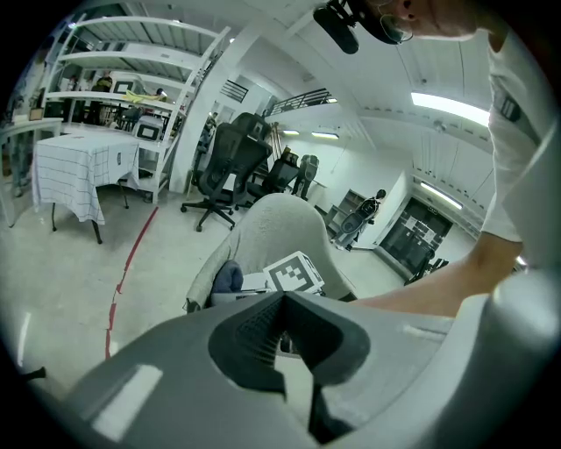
<question>The surface at x=266, y=268 and the surface at x=289, y=177: distance?</question>
<answer>~77.5 in.</answer>
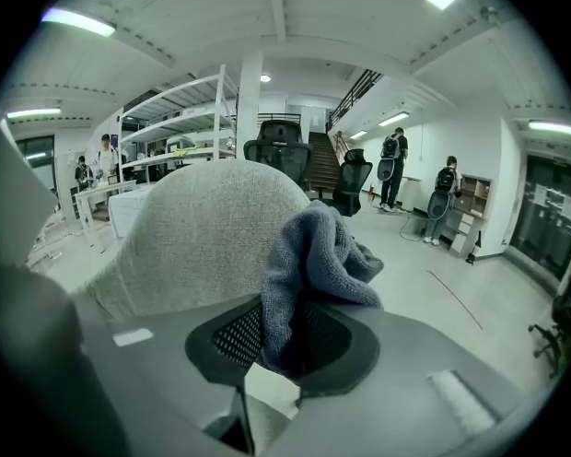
<question>The surface at x=161, y=240 and the surface at x=397, y=122: distance?</question>
<answer>~191.7 in.</answer>
